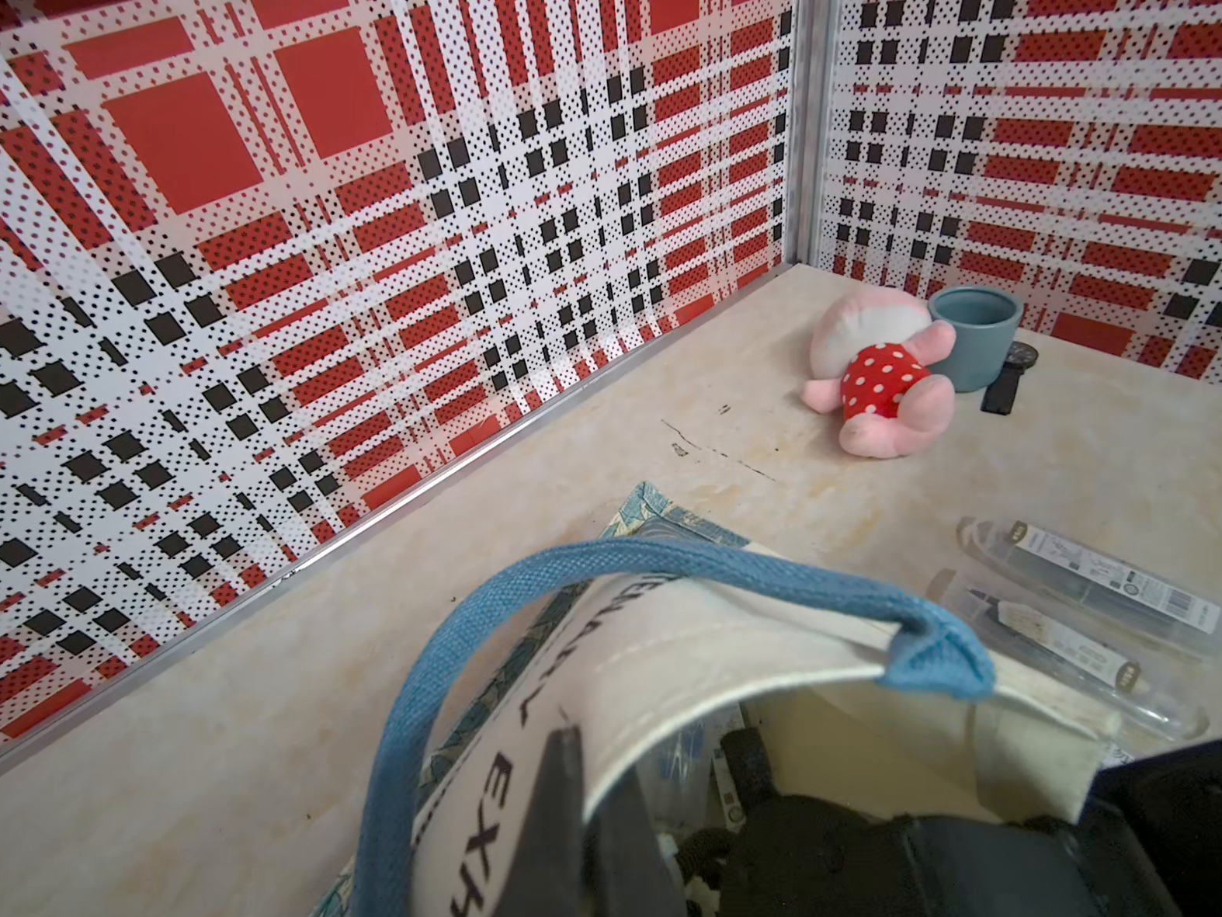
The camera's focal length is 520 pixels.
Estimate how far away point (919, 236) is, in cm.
67.7
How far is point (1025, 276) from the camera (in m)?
0.61
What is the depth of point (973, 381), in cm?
51.4
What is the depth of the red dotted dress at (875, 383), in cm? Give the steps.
Real size ≈ 5.5 cm
Opposite edges: (849, 363), (899, 401)
Size in pixels = sqrt((899 - 849)^2 + (401 - 363)^2) = 63 px
Distance from the camera = focal length * real size / size in pixels = 520 * 5.5 / 63 = 45.4 cm
